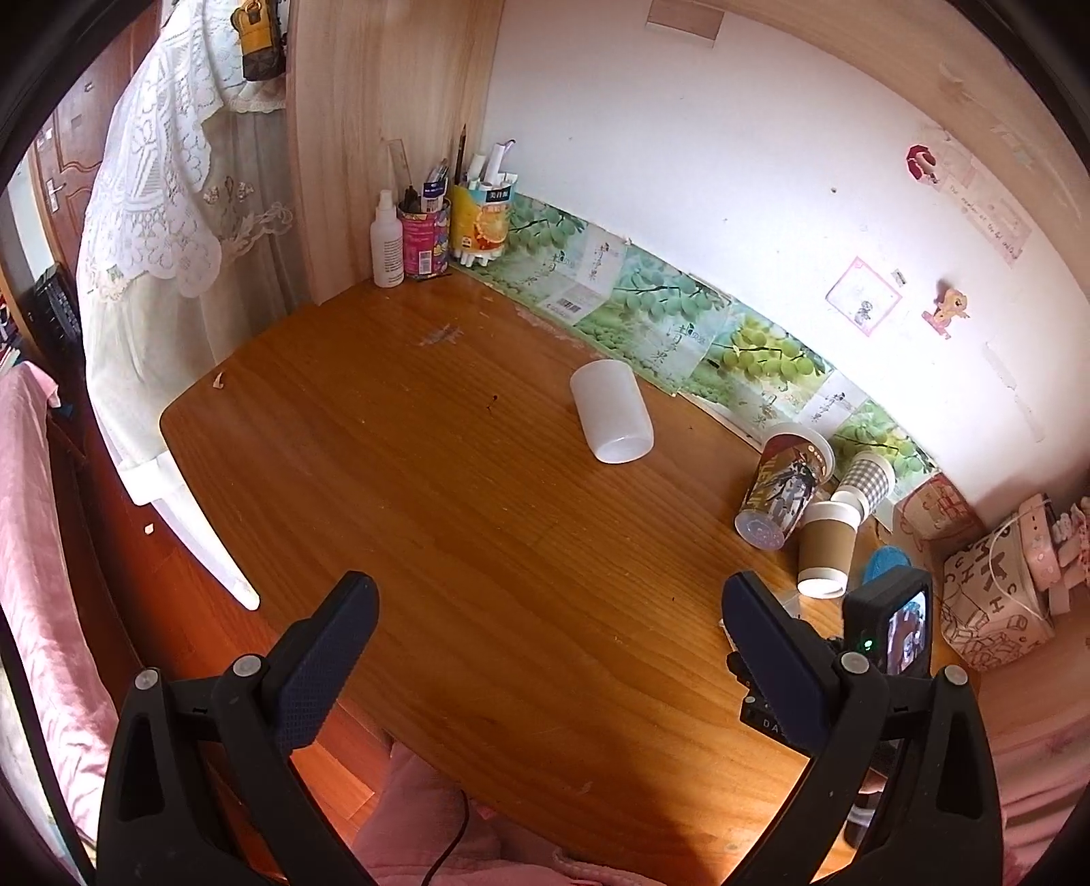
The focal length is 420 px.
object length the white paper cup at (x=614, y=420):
99 mm.
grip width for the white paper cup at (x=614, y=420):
61 mm.
